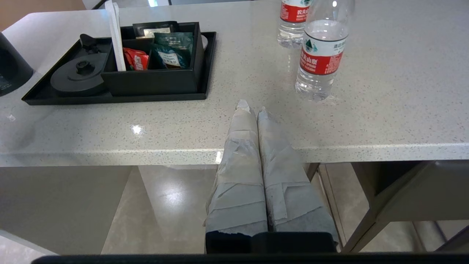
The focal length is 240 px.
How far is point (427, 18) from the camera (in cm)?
57.6
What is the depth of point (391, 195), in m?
0.49
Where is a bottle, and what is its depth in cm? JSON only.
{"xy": [326, 28], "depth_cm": 32.0}
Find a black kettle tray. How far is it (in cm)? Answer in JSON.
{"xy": [41, 95], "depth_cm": 47.1}
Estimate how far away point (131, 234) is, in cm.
119.3
